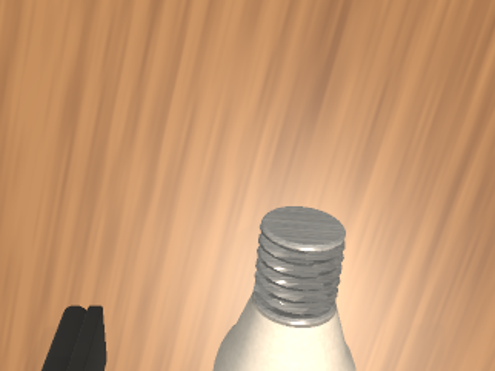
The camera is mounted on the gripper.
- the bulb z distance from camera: 10.5 cm
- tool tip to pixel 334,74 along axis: 1.9 cm
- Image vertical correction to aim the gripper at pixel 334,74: up
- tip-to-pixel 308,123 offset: right by 0.2 cm, up by 2.8 cm, forward by 1.8 cm
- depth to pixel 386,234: 12.1 cm
